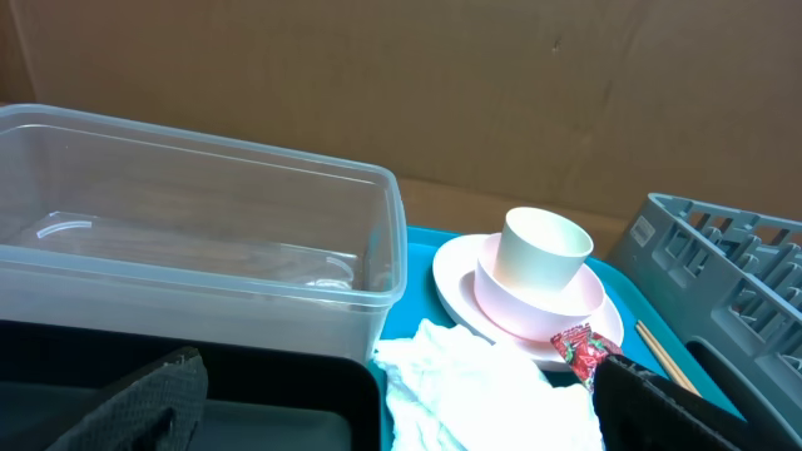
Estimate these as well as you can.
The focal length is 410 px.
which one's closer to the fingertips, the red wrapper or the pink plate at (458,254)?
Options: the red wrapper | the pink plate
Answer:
the red wrapper
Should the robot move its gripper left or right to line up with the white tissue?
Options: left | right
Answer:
right
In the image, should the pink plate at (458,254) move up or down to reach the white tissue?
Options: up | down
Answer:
down
